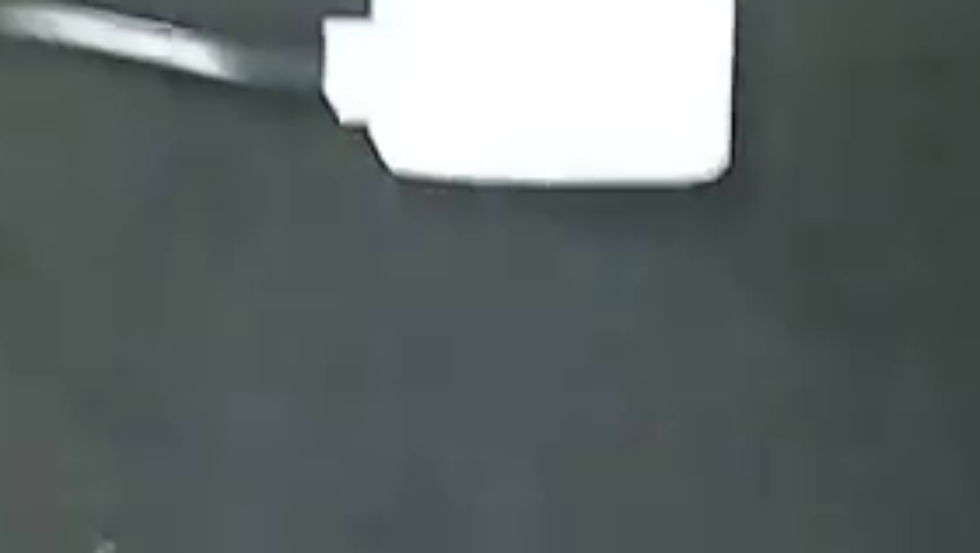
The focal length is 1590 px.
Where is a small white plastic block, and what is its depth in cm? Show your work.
Pixel: (551, 68)
Opposite edges: (327, 64), (733, 64)
Span in the image = 733 − 327 = 406 px
Real span ≈ 5.8 cm
Depth = focal length × real span / span in the image = 1590 × 5.8 / 406 = 22.7 cm
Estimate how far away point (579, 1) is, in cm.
22.3
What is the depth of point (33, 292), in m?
0.245
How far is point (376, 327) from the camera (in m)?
0.248
